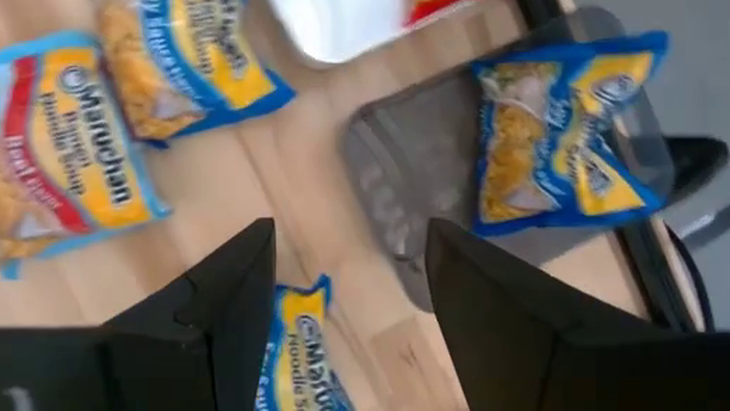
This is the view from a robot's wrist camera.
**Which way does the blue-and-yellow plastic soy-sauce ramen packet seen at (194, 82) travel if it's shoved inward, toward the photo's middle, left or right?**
Right.

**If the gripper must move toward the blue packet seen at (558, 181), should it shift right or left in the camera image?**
Right.

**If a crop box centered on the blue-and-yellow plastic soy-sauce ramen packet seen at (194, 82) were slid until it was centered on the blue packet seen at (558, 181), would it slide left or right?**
Right.

